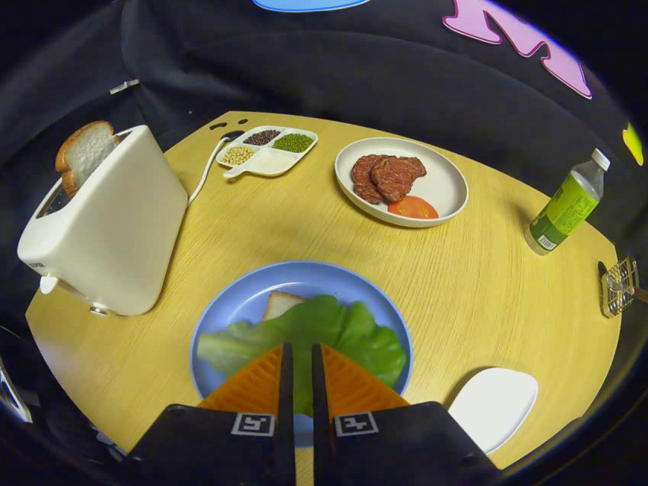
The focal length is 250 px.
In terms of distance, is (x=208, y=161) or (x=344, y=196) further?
(x=208, y=161)

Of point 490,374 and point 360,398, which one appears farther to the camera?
point 490,374

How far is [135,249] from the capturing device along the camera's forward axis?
0.208 m

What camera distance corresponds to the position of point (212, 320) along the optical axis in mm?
210

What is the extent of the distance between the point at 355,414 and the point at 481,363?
23.1 centimetres

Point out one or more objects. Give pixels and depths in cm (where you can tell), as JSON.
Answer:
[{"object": "tomato slice", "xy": [413, 208], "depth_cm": 32.6}, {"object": "white tray", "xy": [493, 405]}, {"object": "leafy greens", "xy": [314, 333]}, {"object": "white plate", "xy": [448, 189], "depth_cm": 35.7}, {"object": "small wire rack", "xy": [620, 286]}, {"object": "bench", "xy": [481, 296], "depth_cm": 25.6}]

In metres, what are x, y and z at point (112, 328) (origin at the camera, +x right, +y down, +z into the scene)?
(-0.268, 0.123, 0.214)

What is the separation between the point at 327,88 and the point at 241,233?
0.443 metres

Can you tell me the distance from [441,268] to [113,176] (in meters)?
0.377

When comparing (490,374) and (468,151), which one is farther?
(468,151)

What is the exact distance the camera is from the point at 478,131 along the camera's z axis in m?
0.410

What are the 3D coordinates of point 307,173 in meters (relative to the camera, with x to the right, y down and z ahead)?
(-0.025, -0.130, 0.388)

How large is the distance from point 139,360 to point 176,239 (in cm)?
19.1

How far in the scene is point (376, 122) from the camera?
50.8 centimetres

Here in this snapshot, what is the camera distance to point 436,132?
1.517 feet

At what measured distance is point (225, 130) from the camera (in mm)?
510

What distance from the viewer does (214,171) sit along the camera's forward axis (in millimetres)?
396

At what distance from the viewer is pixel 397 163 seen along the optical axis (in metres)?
0.353
